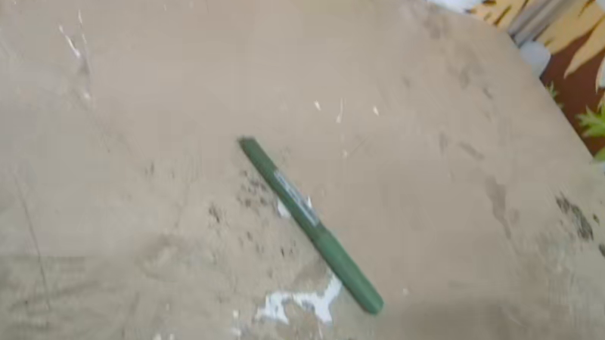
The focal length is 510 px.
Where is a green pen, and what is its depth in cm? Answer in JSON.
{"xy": [305, 217], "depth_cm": 33.6}
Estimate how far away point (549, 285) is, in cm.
46.1
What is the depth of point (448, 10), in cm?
73.8
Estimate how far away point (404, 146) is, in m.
0.467
